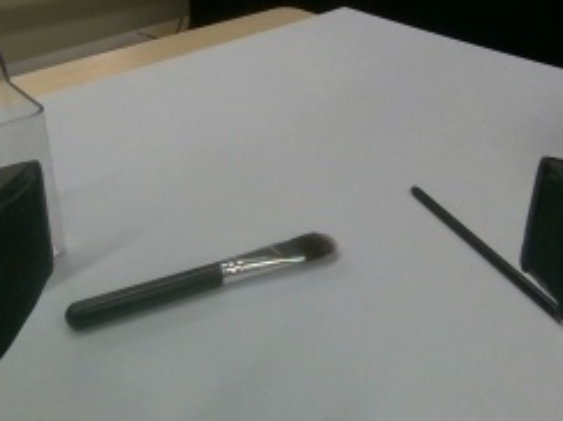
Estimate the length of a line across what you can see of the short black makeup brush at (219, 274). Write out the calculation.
Actual size: about 14.0 cm
Edges: (65, 320), (332, 241)
Size in pixels = sqrt((332 - 65)^2 + (320 - 241)^2) = 278 px
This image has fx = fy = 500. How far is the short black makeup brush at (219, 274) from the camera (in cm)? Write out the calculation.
Depth = focal length * actual size / size in pixels = 500 * 14.0 / 278 = 25.2 cm
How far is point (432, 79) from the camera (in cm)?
48.8
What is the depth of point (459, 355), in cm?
22.5
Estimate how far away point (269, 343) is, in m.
0.226
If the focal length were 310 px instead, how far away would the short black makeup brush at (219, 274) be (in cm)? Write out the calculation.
Depth = focal length * actual size / size in pixels = 310 * 14.0 / 278 = 15.6 cm
